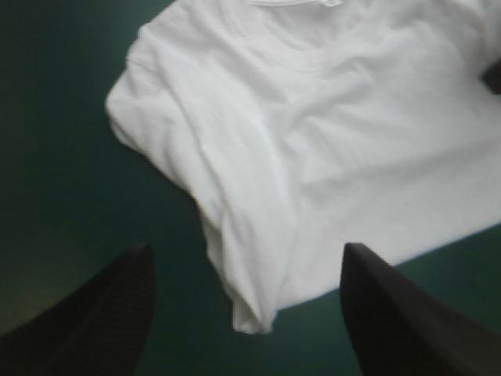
The lateral correction needed for the T-shirt at pixel 313,141 is to the right.
The approach depth from the fingertips to the T-shirt at pixel 313,141 is about 239 millimeters.
